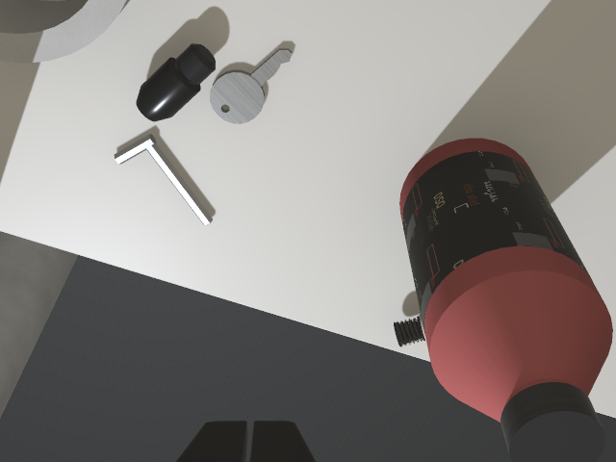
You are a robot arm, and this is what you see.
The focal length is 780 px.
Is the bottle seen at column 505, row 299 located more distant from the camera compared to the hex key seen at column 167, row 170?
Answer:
Nope
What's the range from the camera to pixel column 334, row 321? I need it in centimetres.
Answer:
42 centimetres
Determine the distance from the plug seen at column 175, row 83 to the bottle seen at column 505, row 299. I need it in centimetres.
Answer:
17 centimetres
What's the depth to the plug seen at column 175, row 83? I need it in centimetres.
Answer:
33 centimetres
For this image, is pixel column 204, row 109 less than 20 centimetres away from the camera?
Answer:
Nope
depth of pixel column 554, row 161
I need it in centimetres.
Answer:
37 centimetres
